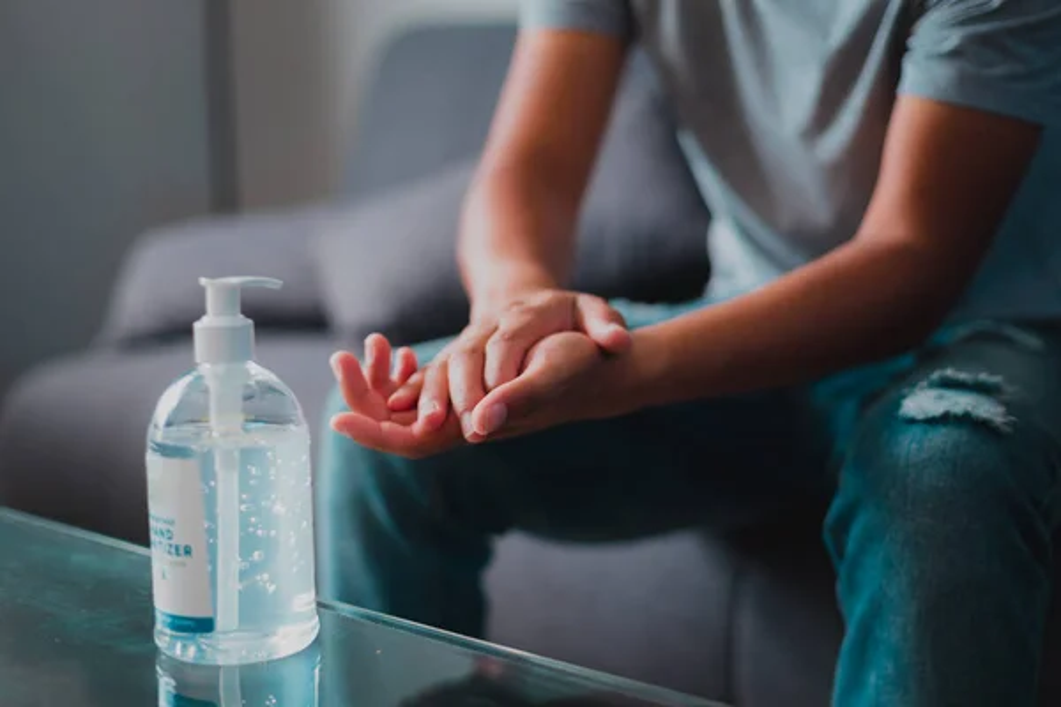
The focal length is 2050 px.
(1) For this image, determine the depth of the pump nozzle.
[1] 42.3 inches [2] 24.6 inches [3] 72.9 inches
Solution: [1] 42.3 inches
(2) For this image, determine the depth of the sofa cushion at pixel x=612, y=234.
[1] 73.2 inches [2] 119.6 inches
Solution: [1] 73.2 inches
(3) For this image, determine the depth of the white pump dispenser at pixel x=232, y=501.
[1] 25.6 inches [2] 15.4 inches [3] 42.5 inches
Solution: [3] 42.5 inches
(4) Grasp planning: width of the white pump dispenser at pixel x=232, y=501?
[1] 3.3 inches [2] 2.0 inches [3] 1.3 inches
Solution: [1] 3.3 inches
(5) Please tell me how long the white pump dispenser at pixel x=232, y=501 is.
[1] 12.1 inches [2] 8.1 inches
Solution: [2] 8.1 inches
